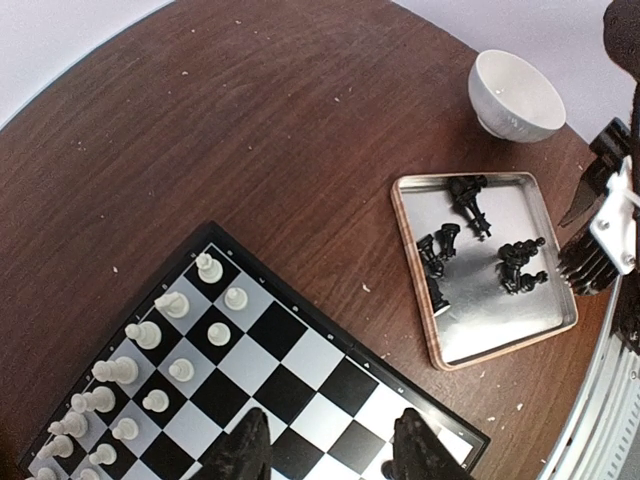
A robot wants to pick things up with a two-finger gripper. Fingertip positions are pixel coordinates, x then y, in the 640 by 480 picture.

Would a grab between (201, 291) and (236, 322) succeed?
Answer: No

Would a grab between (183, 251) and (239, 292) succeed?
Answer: Yes

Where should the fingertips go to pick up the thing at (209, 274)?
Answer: [[195, 255], [225, 286]]

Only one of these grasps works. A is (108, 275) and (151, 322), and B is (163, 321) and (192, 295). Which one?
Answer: B

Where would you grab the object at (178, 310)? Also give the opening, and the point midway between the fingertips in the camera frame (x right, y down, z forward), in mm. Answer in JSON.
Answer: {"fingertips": [[161, 290], [193, 320]], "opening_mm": 32, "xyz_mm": [-106, 39, 216]}

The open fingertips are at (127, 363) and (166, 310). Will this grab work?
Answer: No

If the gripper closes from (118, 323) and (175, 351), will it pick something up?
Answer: Yes

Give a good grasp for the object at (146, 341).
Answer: [[116, 322], [180, 349]]

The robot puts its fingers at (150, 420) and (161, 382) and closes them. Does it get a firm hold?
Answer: Yes

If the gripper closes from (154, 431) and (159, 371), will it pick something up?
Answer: Yes

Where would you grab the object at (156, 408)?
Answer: [[156, 385], [158, 417]]

